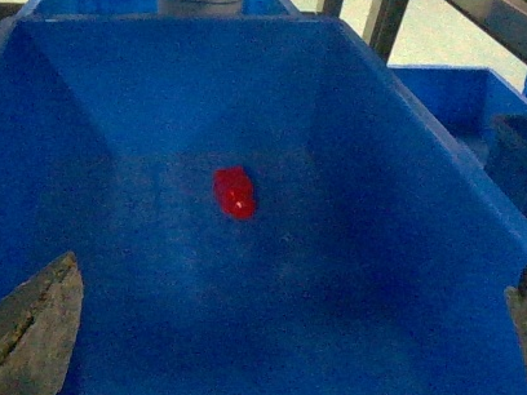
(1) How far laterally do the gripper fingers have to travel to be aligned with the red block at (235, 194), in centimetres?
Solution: Seen from the wrist camera, the red block at (235, 194) is offset from the fingertips by 3.3 centimetres to the left.
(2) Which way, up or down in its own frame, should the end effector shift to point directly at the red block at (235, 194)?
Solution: For pointing at the red block at (235, 194), the required vertical shift in the gripper's own frame is down.
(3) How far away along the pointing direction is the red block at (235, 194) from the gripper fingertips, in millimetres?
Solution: The gripper's remaining advance to be level with the red block at (235, 194) is 370 millimetres.
